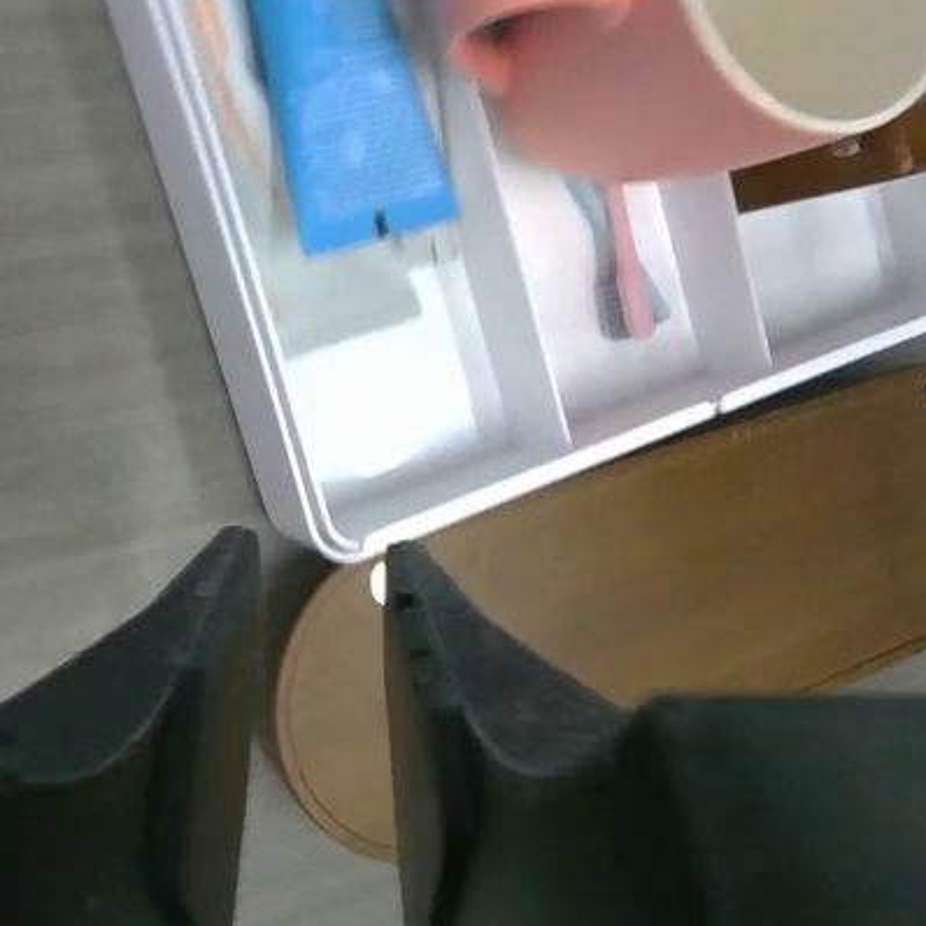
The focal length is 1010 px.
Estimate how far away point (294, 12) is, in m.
0.247
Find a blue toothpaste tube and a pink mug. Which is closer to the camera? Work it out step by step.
Blue toothpaste tube: at (373, 191), depth ≈ 25.9 cm
Pink mug: at (729, 17), depth ≈ 22.9 cm
Compare the depths: 22.9 < 25.9
Closer to the camera: pink mug
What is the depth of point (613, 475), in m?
0.311
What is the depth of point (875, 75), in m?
0.228
